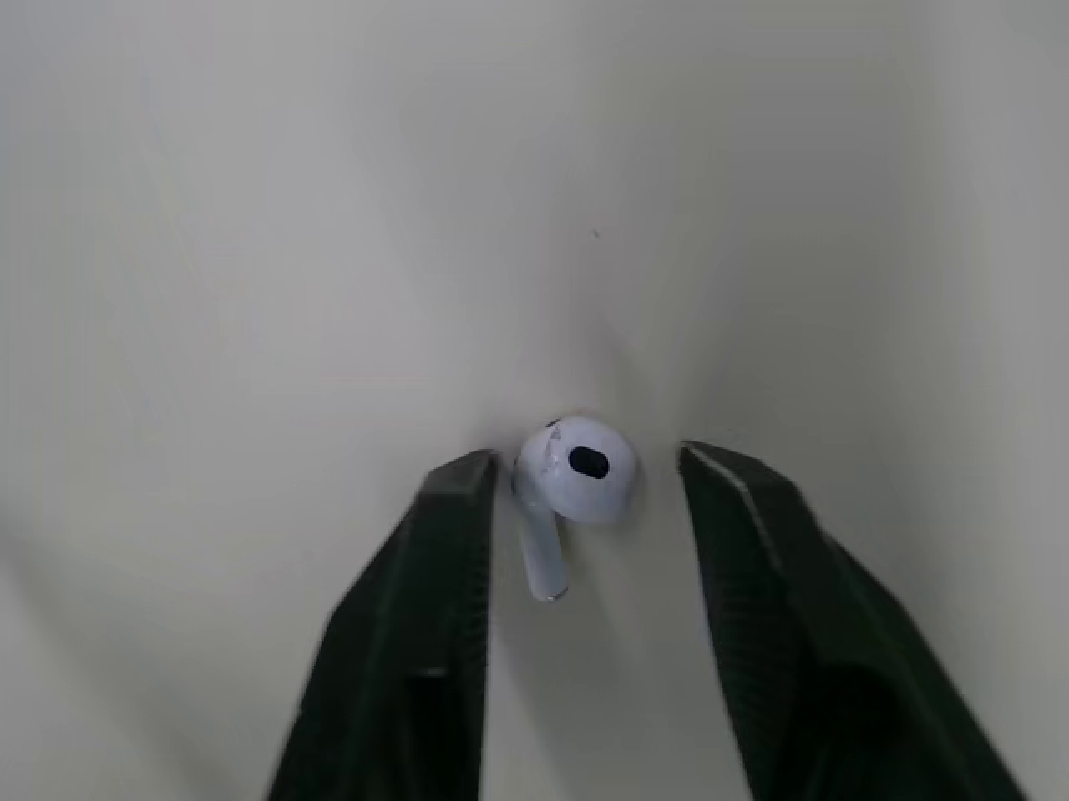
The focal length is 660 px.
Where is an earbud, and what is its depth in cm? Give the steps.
Position in the image: (577, 466)
Opposite edges: (523, 546), (611, 428)
Apparent span = √((611 − 523)² + (546 − 428)²) = 147 px
True span ≈ 2.3 cm
Depth = focal length × true span / apparent span = 660 × 2.3 / 147 = 10.3 cm
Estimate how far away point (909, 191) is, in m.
0.090
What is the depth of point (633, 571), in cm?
10.4
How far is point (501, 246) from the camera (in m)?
0.093
